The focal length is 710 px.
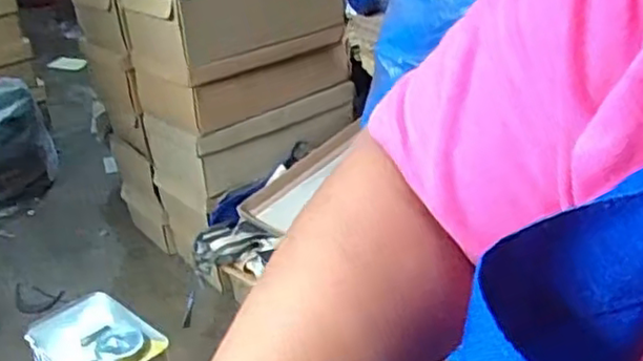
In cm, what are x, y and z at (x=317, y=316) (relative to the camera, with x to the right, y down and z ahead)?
(-0.1, 5.1, 26.4)

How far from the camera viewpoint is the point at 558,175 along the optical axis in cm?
23.3

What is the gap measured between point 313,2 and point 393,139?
0.870 meters

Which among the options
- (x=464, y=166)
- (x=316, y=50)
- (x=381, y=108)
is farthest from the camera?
(x=316, y=50)

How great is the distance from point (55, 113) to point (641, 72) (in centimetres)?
203.0

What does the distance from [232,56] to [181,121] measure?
131 millimetres

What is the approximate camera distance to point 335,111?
1225 mm

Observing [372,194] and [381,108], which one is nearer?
[372,194]

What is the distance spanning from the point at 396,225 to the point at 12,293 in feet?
3.906

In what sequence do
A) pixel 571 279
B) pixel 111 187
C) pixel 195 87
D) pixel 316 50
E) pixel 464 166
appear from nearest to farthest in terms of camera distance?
pixel 571 279 → pixel 464 166 → pixel 195 87 → pixel 316 50 → pixel 111 187

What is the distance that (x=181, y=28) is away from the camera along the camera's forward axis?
0.986 m

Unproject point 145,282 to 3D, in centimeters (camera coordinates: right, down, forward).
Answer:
(-30.9, 18.0, 122.9)

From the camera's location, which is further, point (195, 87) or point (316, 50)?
point (316, 50)

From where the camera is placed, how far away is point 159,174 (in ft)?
4.036

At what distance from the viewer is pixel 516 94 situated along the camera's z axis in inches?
9.45

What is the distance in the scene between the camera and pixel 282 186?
114.4 cm

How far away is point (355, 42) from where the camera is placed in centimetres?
116.2

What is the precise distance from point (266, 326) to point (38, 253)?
124.8 centimetres

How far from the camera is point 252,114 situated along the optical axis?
1122mm

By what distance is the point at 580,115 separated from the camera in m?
0.218

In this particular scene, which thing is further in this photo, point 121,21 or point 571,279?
point 121,21

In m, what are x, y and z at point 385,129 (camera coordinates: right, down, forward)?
(0.027, -0.022, 0.312)

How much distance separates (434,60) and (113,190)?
1.389m
